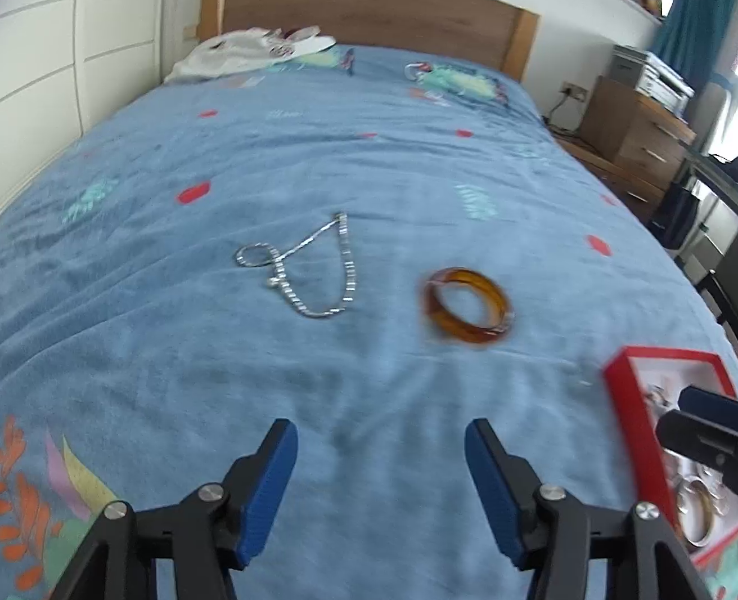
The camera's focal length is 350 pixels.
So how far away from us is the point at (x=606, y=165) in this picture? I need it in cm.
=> 130.1 cm
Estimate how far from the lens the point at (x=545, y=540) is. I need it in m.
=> 0.055 m
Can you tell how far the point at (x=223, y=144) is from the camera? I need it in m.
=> 0.462 m
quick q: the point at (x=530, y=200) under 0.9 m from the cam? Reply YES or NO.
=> YES
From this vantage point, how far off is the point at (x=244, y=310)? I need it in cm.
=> 24.6 cm
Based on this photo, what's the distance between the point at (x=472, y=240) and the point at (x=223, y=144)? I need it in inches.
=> 15.5 in
